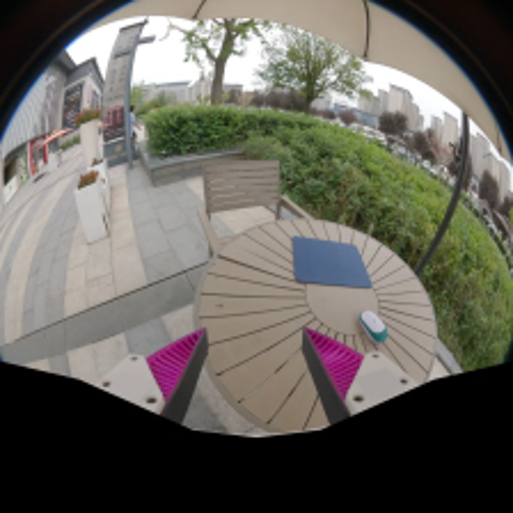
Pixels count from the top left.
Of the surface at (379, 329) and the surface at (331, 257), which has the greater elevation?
the surface at (379, 329)
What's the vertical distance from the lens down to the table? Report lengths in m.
0.406 m
